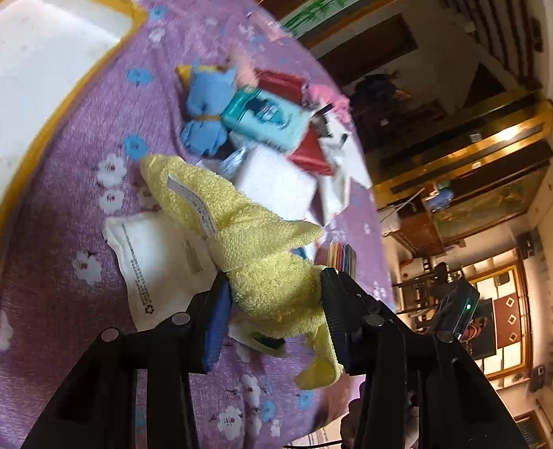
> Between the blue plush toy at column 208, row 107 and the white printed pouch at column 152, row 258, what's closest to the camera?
I'd say the white printed pouch.
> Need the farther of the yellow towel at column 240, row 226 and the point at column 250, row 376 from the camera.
That would be the point at column 250, row 376.
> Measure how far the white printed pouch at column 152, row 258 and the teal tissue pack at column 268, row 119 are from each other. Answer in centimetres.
It's about 15.6 cm.
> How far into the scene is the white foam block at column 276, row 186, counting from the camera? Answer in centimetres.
19.8 cm.
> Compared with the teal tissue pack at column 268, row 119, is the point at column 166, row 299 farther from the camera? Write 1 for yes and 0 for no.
0
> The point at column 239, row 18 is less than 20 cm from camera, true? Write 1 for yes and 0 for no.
0
